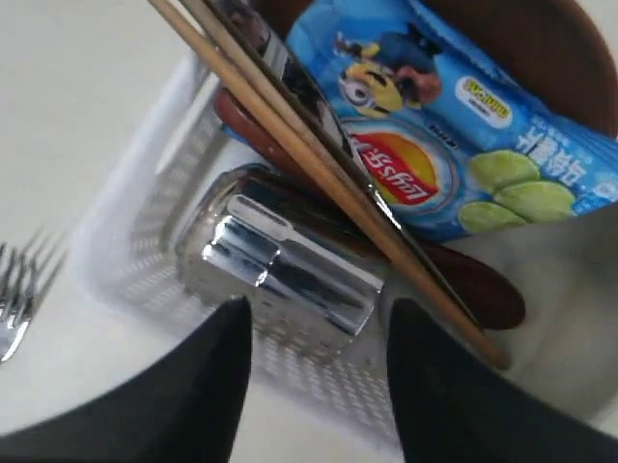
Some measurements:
Comparing how far the blue chip bag at pixel (435, 126) and the dark red spoon at pixel (483, 284) are from the camera, the farther is the dark red spoon.
Looking through the camera, the reddish-brown plate at pixel (541, 49) is about fifteen centimetres away.
Straight-line distance, the blue chip bag at pixel (435, 126) to the reddish-brown plate at pixel (541, 49): four centimetres.
Of the two, the point at (493, 438) and the point at (333, 79), the farther is the point at (333, 79).
The camera is separated from the point at (575, 72) by fifteen centimetres.
